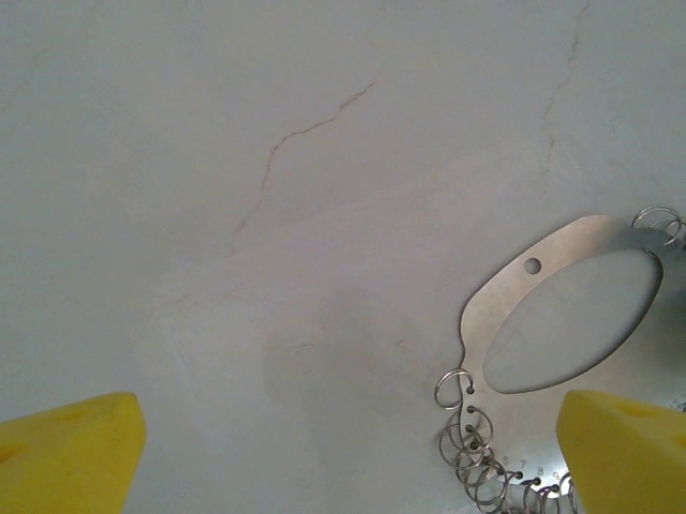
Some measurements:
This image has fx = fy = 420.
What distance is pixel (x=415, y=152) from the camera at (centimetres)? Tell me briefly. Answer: The camera is 24.0 centimetres from pixel (x=415, y=152).
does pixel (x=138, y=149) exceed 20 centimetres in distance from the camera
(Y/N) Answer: Y
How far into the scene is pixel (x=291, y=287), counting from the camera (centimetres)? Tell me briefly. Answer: It's roughly 23.1 centimetres from the lens.
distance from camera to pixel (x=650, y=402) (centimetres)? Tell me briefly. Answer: I'd say 22.2 centimetres.
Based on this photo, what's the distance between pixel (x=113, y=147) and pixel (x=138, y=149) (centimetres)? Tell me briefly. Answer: Close to 1.5 centimetres.
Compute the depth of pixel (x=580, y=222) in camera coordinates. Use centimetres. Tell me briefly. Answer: Estimated at 23.3 centimetres.
